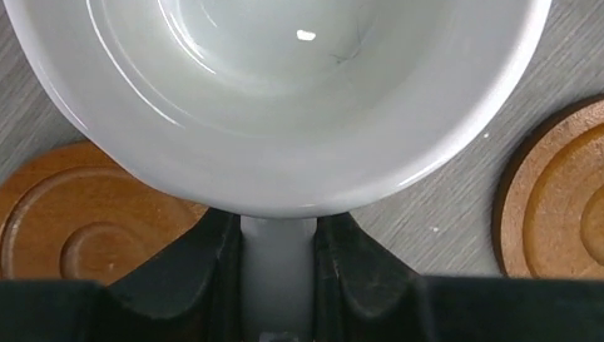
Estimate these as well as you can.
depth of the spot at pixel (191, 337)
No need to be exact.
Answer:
Approximately 6cm.
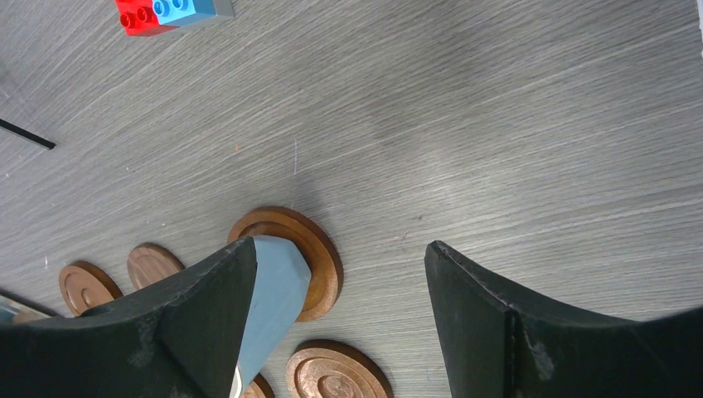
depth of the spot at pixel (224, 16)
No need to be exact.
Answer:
Approximately 24cm.
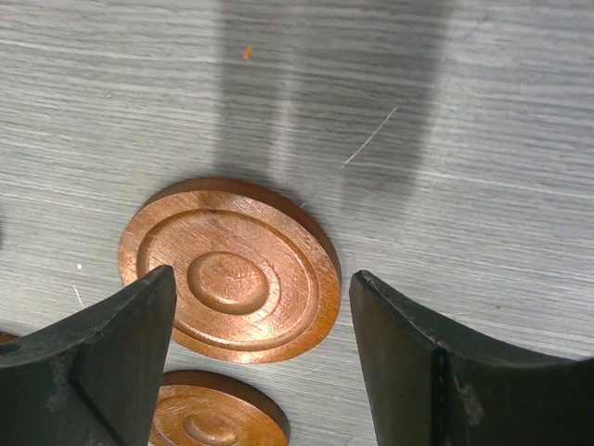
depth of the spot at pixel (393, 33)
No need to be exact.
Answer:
Approximately 13cm.
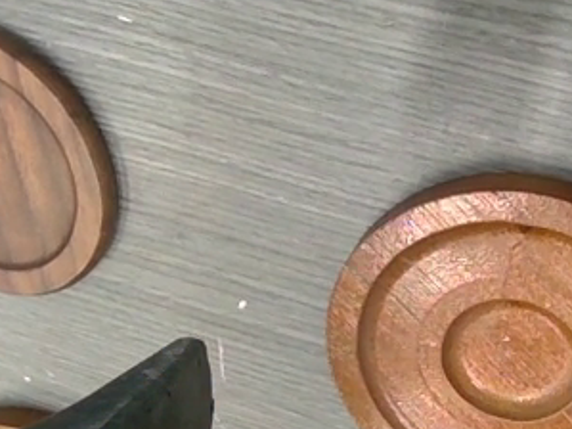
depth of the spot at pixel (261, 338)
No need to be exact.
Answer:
Approximately 27cm.
